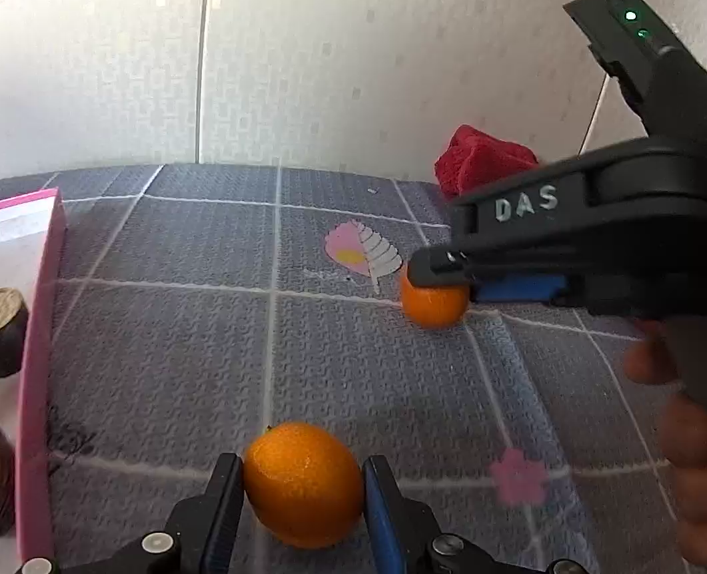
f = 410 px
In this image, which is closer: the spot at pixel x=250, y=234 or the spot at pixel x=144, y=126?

the spot at pixel x=250, y=234

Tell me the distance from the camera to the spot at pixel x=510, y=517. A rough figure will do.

approx. 134 mm

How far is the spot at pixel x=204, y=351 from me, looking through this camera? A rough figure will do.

approx. 170 mm

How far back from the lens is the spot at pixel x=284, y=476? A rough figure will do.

approx. 99 mm

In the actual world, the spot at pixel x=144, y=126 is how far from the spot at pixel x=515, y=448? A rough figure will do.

approx. 373 mm

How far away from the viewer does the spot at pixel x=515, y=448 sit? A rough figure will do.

approx. 163 mm

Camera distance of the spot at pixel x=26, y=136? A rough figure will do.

approx. 284 mm

